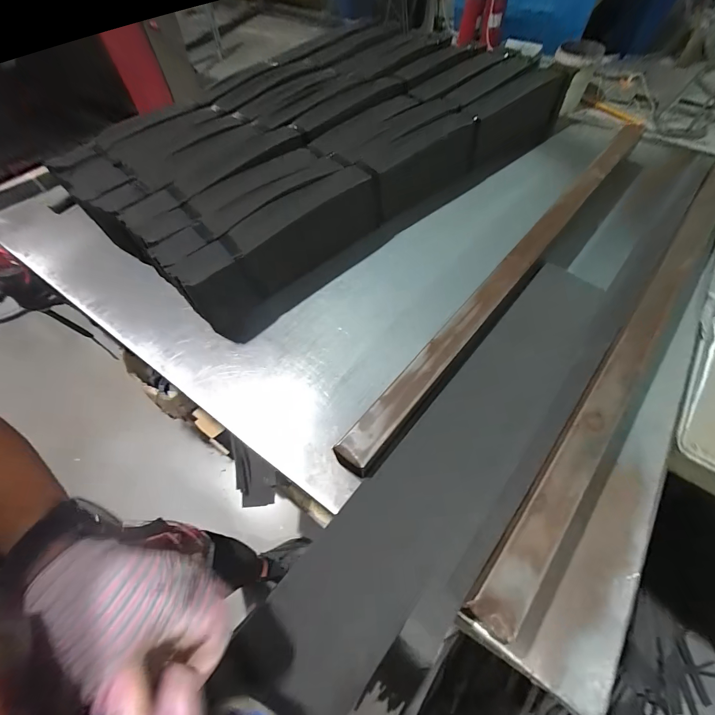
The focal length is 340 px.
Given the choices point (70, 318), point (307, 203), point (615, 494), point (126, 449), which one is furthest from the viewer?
point (126, 449)

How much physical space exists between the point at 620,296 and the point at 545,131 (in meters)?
0.693

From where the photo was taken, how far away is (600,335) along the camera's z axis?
469 millimetres

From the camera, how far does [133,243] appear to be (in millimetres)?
637

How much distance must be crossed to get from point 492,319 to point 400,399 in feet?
0.635

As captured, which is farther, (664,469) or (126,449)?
(126,449)

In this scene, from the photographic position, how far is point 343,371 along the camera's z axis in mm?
518

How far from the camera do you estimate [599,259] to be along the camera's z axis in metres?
0.631

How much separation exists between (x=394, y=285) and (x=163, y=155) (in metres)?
0.462

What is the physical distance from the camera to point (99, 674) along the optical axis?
0.205 metres

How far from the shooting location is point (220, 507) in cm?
118.1

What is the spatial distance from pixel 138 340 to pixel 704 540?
1.644 m

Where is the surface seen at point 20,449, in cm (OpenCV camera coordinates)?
(-29.5, 8.1, 29.6)

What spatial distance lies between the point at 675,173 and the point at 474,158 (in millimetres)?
433

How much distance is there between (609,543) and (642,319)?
0.290m

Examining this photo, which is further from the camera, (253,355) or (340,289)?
(340,289)

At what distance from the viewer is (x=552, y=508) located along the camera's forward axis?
33.9 centimetres

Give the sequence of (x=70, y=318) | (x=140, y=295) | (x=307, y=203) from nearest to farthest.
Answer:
1. (x=307, y=203)
2. (x=140, y=295)
3. (x=70, y=318)

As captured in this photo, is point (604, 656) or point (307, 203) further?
point (307, 203)

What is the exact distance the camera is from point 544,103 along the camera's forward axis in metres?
0.862

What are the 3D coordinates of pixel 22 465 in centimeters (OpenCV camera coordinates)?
(-28.2, 9.1, 28.3)

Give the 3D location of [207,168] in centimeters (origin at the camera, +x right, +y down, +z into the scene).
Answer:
(-25.8, -32.5, 58.1)

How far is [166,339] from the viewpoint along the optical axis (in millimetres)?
564
